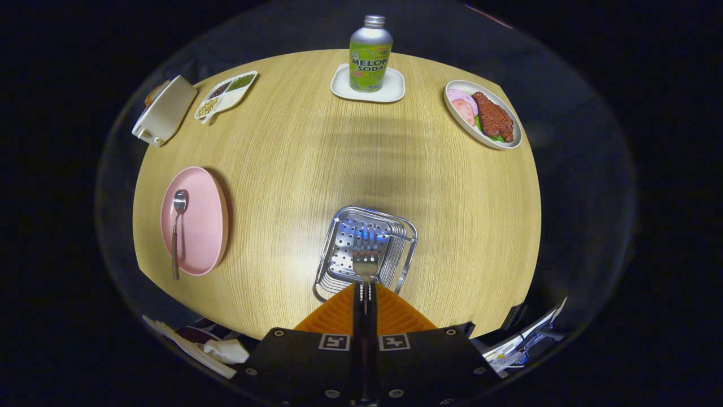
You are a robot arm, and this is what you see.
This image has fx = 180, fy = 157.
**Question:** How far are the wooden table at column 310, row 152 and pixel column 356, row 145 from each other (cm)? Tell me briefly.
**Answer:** I get 6.9 cm.

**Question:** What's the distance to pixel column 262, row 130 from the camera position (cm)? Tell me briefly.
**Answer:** Roughly 25.1 cm from the viewpoint.

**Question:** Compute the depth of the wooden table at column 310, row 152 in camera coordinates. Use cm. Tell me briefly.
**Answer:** Roughly 25.2 cm from the viewpoint.

